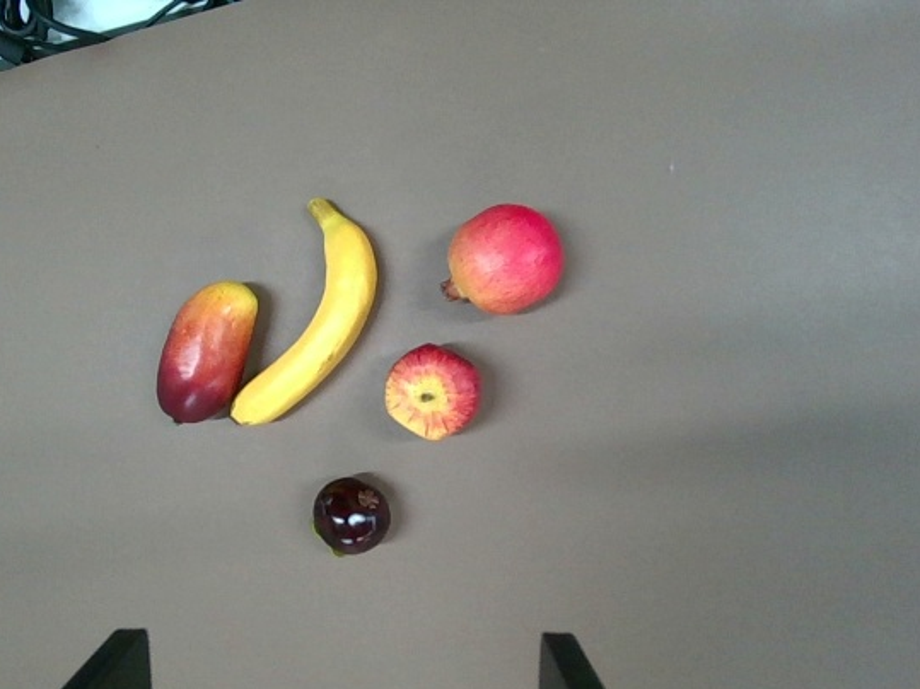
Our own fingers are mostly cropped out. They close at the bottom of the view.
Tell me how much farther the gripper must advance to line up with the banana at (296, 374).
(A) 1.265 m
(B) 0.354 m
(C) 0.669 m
(B) 0.354 m
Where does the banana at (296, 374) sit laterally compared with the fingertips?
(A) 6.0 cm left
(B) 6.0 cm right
(A) 6.0 cm left
